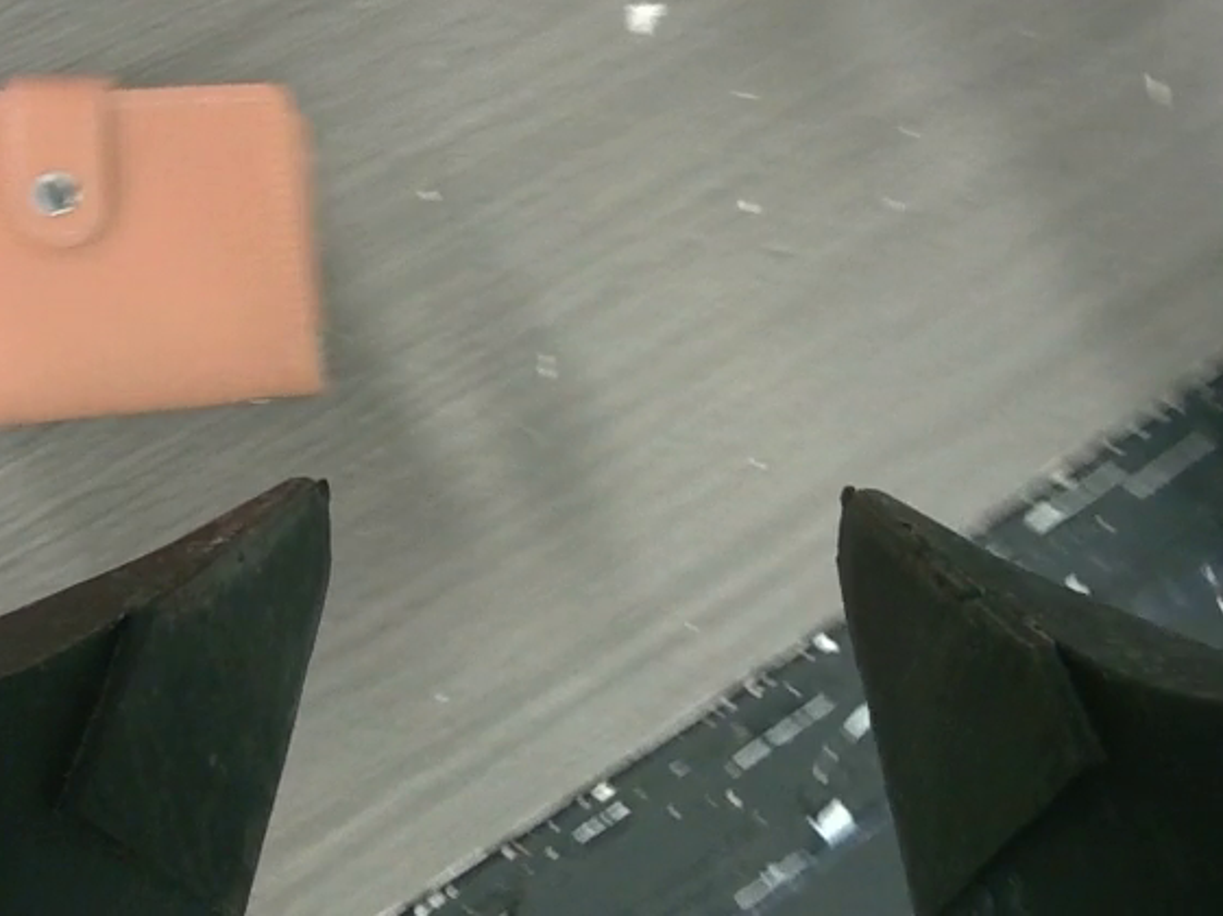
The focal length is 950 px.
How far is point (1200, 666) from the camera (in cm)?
7.8
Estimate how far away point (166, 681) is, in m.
0.10
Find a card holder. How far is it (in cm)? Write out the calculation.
Location: (62, 223)
Opposite edges: (43, 78), (76, 416)
Apparent size = √((76 - 43)² + (416 - 78)²) = 340 px
Physical size ≈ 7.8 cm
Distance from the camera = focal length × physical size / apparent size = 950 × 7.8 / 340 = 21.8 cm
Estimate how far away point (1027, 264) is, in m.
0.31
